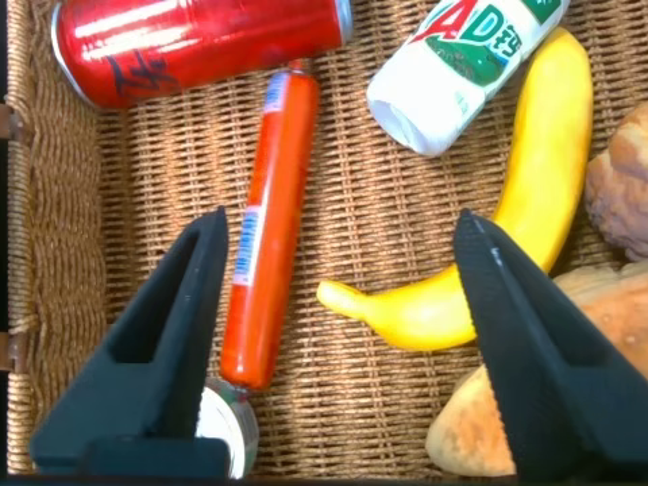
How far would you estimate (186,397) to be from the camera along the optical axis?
8.6 cm

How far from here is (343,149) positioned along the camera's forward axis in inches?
9.74

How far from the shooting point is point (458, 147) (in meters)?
0.242

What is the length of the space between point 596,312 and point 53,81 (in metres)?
0.276

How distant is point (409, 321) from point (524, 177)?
8.4 centimetres

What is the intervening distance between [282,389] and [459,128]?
159 millimetres

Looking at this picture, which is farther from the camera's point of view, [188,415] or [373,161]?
[373,161]

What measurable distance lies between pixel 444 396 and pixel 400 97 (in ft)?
0.487

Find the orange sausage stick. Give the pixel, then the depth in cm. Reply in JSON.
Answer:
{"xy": [267, 231], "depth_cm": 22.3}

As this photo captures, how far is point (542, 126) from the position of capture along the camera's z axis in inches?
8.07

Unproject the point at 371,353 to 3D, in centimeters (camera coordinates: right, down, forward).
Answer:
(2.5, 5.8, 23.2)

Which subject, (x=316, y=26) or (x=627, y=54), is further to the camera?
(x=627, y=54)

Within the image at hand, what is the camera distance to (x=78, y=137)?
23.8cm

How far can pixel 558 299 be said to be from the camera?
0.314 ft

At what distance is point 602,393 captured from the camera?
78 millimetres

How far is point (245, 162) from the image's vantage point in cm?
25.4

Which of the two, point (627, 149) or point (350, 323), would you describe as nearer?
point (627, 149)

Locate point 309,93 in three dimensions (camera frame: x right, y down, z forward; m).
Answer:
(-0.008, -0.080, 0.235)
